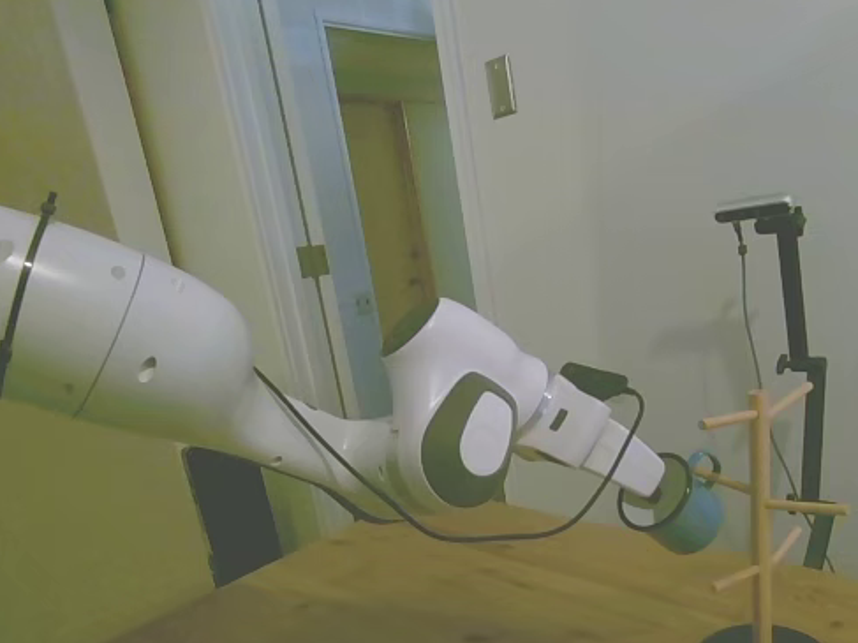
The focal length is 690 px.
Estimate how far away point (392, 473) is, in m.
0.558
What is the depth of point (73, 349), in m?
0.385
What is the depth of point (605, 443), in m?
0.606
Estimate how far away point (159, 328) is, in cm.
40.5
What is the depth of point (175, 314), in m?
0.413
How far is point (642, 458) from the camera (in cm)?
61.4
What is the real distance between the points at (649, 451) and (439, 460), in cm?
19.5
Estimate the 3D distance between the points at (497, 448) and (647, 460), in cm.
14.4
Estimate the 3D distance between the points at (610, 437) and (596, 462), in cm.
2.5
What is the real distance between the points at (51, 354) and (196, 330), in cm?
7.4
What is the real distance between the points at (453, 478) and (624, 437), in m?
0.161
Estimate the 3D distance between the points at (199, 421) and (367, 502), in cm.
19.5
